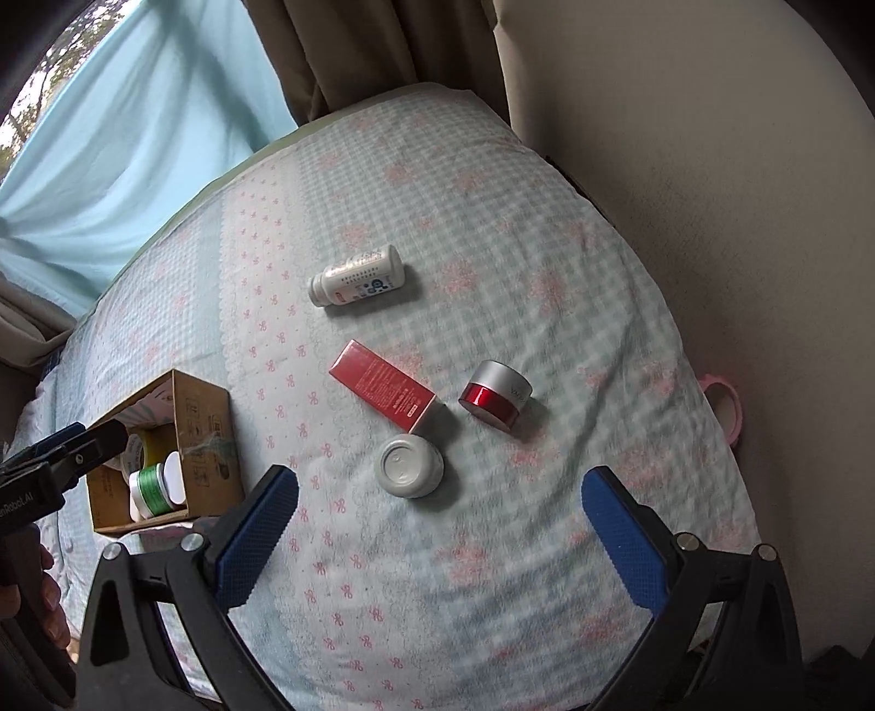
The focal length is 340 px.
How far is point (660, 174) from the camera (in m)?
0.336
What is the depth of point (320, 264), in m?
0.404
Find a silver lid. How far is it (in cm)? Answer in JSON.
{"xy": [500, 378], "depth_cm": 27.1}
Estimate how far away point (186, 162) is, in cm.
60.7
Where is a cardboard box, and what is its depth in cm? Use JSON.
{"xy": [210, 437], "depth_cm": 32.1}
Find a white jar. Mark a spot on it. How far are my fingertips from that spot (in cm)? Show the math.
Where the fingertips would meet: at (440, 467), depth ≈ 12.9 cm
White jar: at (407, 467), depth ≈ 26.9 cm
Forward = object depth − fingertip depth = 26.9 − 12.9 = 14.0 cm
Right of the fingertips ≈ -2.6 cm
Down from the fingertips ≈ 4.0 cm
Total distance = √(forward² + right² + down²) = √(14.0² + (-2.6)² + 4.0²) = 14.8 cm
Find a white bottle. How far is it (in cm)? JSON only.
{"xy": [359, 281], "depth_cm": 33.9}
